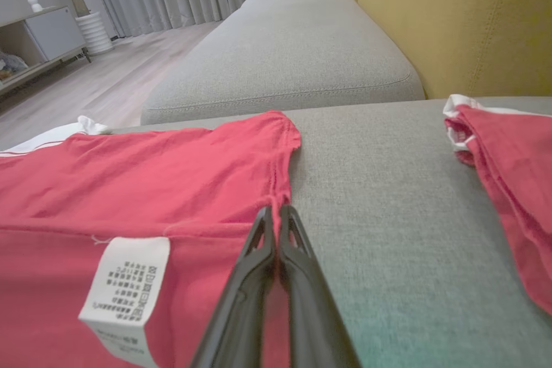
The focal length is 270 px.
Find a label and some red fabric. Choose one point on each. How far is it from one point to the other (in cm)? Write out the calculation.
Label: pixel (127, 281), depth ≈ 9.8 cm
Red fabric: pixel (546, 160), depth ≈ 13.7 cm
Difference in the image plane ≈ 20.6 cm
Depth difference = 13.7 - 9.8 = 3.9 cm
Distance = sqrt(difference in the image plane^2 + depth difference^2) = sqrt(20.6^2 + 3.9^2) = 21.0 cm
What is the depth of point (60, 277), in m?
0.143
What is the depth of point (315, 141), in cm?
25.4
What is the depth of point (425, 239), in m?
0.158
